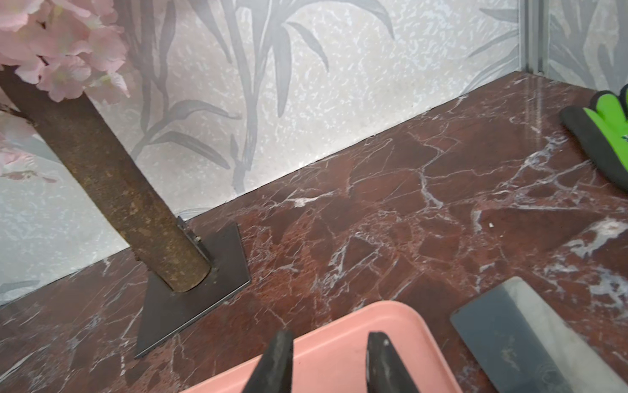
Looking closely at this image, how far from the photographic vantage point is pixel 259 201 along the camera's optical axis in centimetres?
49.7

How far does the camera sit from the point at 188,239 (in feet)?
1.22

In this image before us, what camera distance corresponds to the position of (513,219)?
0.898 feet

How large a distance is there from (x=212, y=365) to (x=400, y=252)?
0.21 meters

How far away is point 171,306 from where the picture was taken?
0.38 m

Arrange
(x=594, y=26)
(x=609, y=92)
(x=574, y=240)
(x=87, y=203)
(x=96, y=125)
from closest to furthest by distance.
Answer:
(x=574, y=240) < (x=96, y=125) < (x=609, y=92) < (x=594, y=26) < (x=87, y=203)

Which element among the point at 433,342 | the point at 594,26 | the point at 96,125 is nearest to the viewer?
the point at 433,342

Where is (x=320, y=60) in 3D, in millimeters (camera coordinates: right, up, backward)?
(12, 219, -484)

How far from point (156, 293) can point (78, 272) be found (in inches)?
10.58

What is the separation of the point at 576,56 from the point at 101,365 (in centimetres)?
79.1

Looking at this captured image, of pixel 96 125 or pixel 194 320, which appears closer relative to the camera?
pixel 96 125

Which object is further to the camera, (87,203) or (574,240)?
(87,203)

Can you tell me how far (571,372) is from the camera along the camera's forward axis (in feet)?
0.57

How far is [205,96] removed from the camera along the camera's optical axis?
490 mm

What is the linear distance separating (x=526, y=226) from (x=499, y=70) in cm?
39.5

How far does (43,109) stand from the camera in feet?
0.88

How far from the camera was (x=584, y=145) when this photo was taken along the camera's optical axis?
290 millimetres

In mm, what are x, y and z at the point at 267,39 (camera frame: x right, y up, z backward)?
(-76, 239, -460)

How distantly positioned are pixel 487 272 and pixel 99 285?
0.56 metres

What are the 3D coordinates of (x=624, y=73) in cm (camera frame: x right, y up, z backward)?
(45.3, 16.7, -38.6)

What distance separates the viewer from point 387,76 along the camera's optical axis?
508 millimetres

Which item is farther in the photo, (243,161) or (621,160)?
(243,161)

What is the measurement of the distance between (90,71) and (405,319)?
333 millimetres
